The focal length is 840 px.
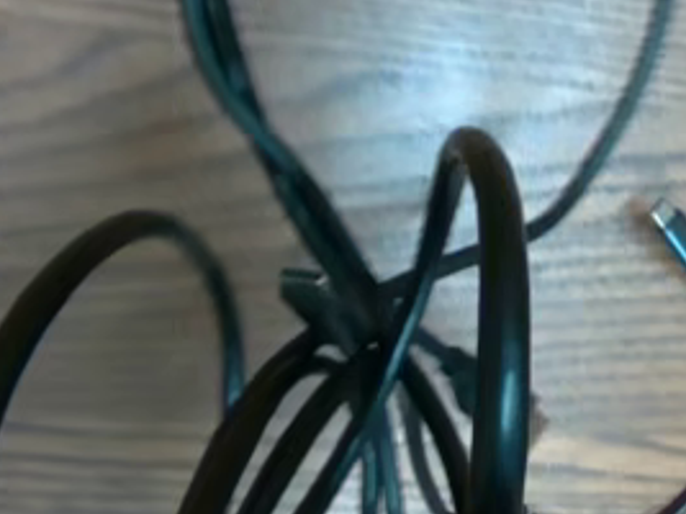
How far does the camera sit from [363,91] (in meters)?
0.273

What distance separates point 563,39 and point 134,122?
5.49 inches

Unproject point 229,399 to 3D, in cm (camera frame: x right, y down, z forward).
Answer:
(-3.5, 4.7, 28.4)

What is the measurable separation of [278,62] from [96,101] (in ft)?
0.182

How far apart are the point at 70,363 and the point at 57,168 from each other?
61 mm

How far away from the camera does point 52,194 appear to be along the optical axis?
27.5 centimetres

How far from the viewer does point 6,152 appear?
273 millimetres

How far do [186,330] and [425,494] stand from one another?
0.099m

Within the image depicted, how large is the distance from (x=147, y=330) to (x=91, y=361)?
20 millimetres

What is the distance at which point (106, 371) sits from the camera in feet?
0.928

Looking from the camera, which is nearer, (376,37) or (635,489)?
(376,37)

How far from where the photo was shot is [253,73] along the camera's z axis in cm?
27.2

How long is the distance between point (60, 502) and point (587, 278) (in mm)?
188

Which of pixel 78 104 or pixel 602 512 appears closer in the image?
pixel 78 104

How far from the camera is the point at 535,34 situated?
272 millimetres

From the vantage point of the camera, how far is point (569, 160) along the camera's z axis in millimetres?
278

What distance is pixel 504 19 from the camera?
271 mm

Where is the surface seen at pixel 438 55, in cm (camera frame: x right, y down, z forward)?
(3.2, -6.6, 27.2)

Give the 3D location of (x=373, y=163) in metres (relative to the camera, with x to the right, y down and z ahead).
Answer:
(0.011, -0.031, 0.276)

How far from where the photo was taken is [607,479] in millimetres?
294
